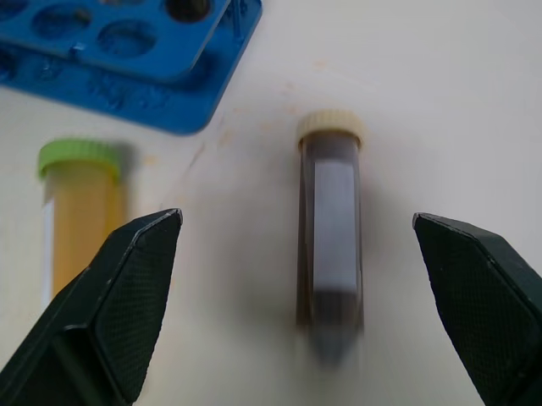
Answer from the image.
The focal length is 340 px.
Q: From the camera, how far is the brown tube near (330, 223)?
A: 14.8 cm
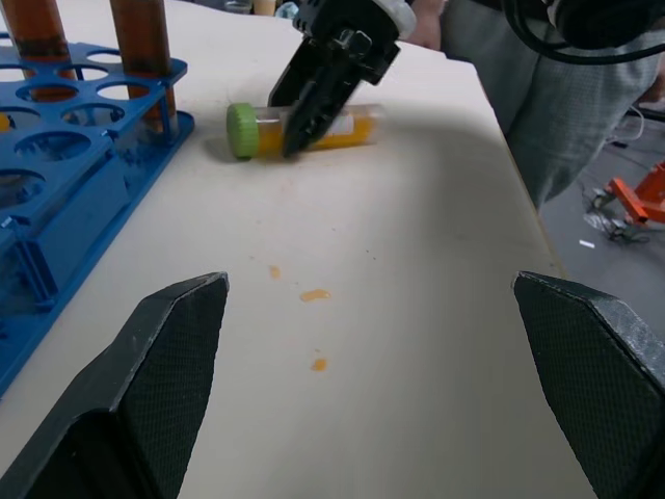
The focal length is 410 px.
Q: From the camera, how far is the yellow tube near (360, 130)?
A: 30.3 cm
